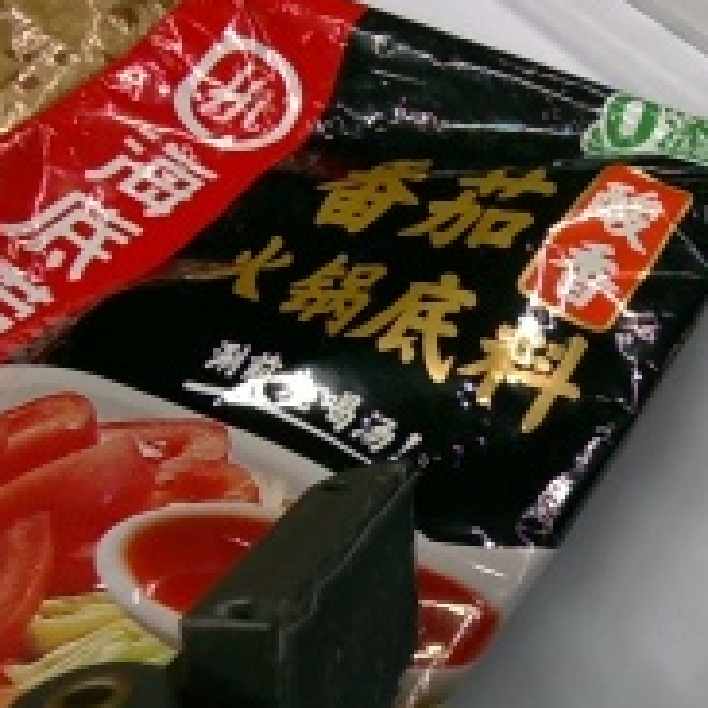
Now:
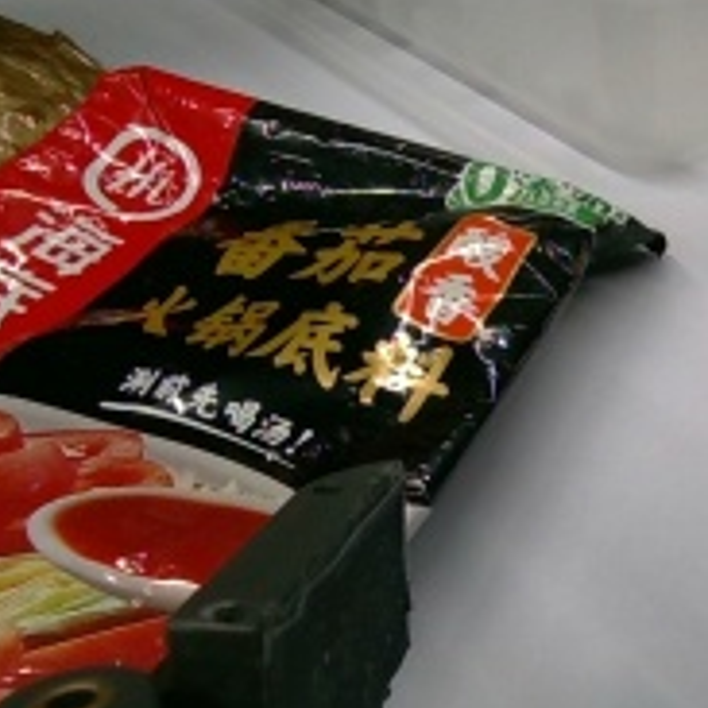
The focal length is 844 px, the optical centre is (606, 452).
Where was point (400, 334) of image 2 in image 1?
[526, 319]
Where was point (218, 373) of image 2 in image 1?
[314, 354]
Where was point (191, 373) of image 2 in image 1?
[284, 352]
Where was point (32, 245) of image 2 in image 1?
[119, 178]
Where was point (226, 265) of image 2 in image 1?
[327, 213]
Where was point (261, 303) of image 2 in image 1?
[365, 266]
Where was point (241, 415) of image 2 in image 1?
[339, 411]
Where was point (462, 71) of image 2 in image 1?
out of view
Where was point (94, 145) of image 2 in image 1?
[187, 57]
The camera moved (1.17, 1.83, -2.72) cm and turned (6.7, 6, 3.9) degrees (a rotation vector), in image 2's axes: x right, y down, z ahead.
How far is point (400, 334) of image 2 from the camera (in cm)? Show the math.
Match in image 1: (526, 319)
Lens distortion: small
With the camera's turn undone = (526, 319) rotated by (-6.7, -6, -3.9) degrees = (431, 426)
Parallax in y = 426 - 334 = 92 px
Pixels from centre = 426 - 452 = -26 px
Depth = (focal length · move down - pixels from centre · move ahead) / parallax = (844 · 1.83 - (-26) · (-2.72)) / 92 = (1544.52 - 70.72) / 92 = 1473.8 / 92 = 16.0 cm
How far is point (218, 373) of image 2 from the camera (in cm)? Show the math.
Match in image 1: (314, 354)
Lens distortion: small
With the camera's turn undone = (314, 354) rotated by (-6.7, -6, -3.9) degrees = (210, 475)
Parallax in y = 475 - 373 = 102 px
Pixels from centre = 475 - 452 = 23 px
Depth = (focal length · move down - pixels from centre · move ahead) / parallax = (844 · 1.83 - 23 · (-2.72)) / 102 = (1544.52 - (-62.56)) / 102 = 1607.08 / 102 = 15.8 cm
